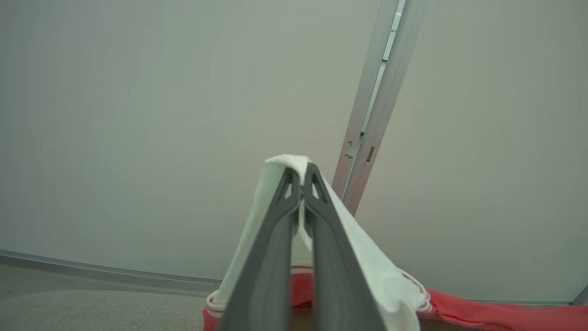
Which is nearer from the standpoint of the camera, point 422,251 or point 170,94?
point 170,94

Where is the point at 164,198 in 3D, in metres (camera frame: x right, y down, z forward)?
(-0.300, 0.096, 0.507)

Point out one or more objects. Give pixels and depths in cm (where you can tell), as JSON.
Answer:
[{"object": "pale wall", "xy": [137, 115], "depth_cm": 43.7}, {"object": "metal rail", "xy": [115, 274]}, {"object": "grey metal post", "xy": [377, 111], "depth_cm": 43.5}]

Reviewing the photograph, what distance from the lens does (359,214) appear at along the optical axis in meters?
0.52

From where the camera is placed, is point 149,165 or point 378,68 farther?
point 149,165

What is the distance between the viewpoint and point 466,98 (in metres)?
0.42

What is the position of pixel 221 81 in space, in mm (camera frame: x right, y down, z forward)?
(-136, -142, 414)

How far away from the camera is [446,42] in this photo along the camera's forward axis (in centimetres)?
38.8

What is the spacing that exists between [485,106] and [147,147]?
695 millimetres

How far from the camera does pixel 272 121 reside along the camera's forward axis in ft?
1.45

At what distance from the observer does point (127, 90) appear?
0.42 metres

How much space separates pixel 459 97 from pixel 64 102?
0.79 metres

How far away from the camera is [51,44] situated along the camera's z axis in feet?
1.26

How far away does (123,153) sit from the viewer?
466 millimetres

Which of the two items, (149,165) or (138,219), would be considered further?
(138,219)

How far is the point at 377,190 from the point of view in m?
0.50

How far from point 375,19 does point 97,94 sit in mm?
537

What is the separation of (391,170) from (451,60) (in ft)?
0.77
